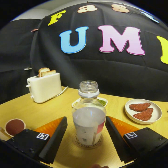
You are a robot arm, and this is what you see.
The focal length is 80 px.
Question: How far is the coaster seen at column 77, row 142 from where the picture was taken, in metres?
Answer: 0.155 m

Question: Is distance camera to the toaster seen at column 44, row 87 smaller than 0.2 m? Reply YES or NO.
Answer: NO

Question: camera to the point at column 68, row 40 distance pls
Give it in metres.
Answer: 0.584 m

Question: which of the table seen at column 29, row 112 and the bottle seen at column 88, row 114 does the camera see from farther away
Answer: the table

Question: Can you measure the table seen at column 29, row 112 to the bottle seen at column 88, row 114, in metres?
Answer: 0.379 m

Question: Compare the depth of the point at column 51, row 93 and the point at column 131, row 129. Which is farther?
Answer: the point at column 51, row 93

Question: I'd like to know how much farther the point at column 147, row 74 is than the point at column 116, row 141 from where the camera is. Give it in metres.
Answer: 0.330 m

Question: Depth reading at the point at column 47, row 82, in metres?
Answer: 0.408 m

